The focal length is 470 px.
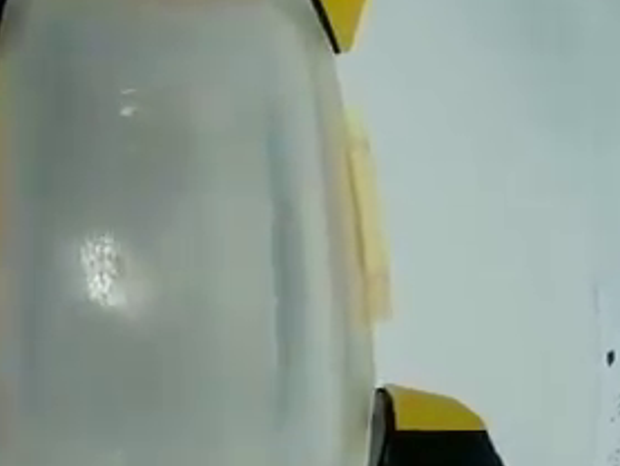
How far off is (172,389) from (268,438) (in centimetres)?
3.8

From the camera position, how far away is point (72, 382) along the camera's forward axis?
135mm

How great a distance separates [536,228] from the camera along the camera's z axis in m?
0.274

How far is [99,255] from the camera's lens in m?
0.147

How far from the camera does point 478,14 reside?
30.8 centimetres

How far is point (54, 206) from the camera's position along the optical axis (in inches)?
5.63

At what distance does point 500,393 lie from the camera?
0.238 m

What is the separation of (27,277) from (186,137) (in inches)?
3.01

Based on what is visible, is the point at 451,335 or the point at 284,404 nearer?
the point at 284,404

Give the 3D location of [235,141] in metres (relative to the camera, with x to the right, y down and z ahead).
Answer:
(-0.028, -0.034, 0.171)

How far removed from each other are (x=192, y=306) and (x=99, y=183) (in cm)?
5.4

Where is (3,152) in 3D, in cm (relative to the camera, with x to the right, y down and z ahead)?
(-10.6, -2.6, 13.7)

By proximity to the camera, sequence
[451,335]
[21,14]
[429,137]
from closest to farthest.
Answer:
1. [21,14]
2. [451,335]
3. [429,137]

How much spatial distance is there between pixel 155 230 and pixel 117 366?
4.9cm

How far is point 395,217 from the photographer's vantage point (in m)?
0.233

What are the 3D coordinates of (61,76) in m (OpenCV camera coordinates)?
(-0.089, -0.057, 0.146)

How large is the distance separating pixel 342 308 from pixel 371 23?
176 millimetres

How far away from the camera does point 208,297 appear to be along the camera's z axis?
6.21 inches

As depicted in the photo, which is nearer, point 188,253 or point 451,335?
point 188,253

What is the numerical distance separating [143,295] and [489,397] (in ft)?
0.628

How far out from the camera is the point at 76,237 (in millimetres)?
145

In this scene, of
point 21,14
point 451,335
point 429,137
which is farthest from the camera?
point 429,137
